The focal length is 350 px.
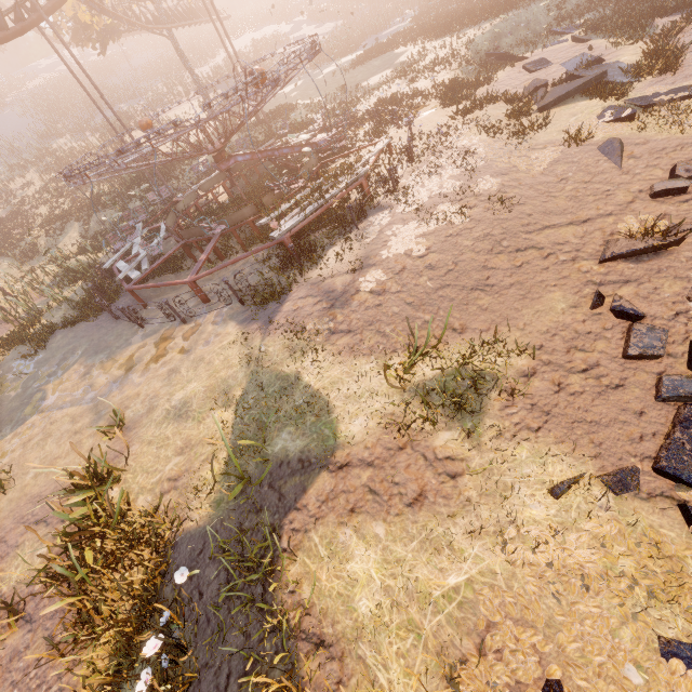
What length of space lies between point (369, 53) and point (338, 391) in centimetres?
2975

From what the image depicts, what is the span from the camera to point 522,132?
1059 centimetres

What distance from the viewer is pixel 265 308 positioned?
878 centimetres

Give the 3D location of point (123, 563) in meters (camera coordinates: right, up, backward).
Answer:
(-3.46, -3.40, -5.39)

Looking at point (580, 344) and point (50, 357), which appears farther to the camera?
point (50, 357)

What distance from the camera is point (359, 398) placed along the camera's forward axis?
20.2 ft

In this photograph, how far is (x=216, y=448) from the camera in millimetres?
6418

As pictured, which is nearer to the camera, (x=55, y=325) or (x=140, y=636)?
(x=140, y=636)

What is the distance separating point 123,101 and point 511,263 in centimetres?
5257

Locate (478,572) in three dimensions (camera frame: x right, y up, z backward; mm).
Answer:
(1456, -2490, -3803)

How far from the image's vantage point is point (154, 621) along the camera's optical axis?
15.5ft

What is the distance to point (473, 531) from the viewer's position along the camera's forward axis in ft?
13.6

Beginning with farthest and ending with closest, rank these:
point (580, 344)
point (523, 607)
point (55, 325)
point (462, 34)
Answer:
point (462, 34) → point (55, 325) → point (580, 344) → point (523, 607)

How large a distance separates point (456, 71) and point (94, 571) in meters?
22.5

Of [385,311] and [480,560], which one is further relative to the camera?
[385,311]

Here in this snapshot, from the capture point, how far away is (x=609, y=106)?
9.88 m

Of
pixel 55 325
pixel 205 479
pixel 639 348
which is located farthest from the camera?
pixel 55 325

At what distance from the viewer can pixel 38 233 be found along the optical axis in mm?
24031

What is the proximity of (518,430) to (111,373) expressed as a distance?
10.5 metres

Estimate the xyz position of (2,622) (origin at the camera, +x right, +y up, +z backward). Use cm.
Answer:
(-519, -417, -523)

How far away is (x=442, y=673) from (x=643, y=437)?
3.58m

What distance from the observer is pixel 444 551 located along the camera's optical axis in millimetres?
4074

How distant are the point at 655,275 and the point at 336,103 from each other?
21944mm
